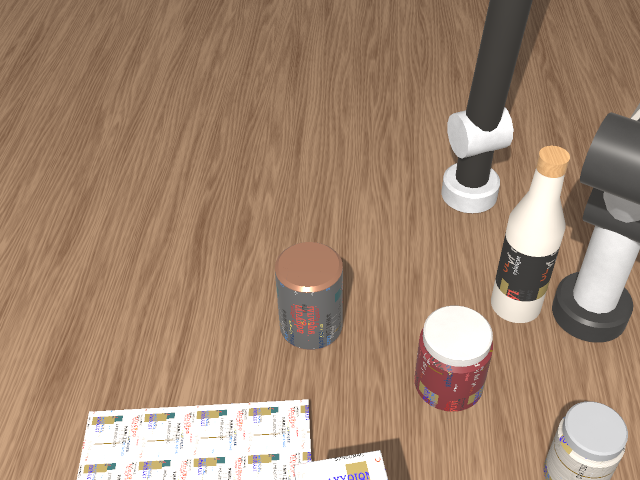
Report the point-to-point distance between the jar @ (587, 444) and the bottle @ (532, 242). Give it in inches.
The jar @ (587, 444) and the bottle @ (532, 242) sit about 8.6 inches from each other.
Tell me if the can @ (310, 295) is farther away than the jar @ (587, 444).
Yes.
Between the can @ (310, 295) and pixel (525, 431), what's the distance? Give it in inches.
The straight-line distance between the can @ (310, 295) and pixel (525, 431) is 10.5 inches.
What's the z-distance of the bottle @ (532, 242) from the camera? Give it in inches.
The camera is separated from the bottle @ (532, 242) by 31.8 inches.
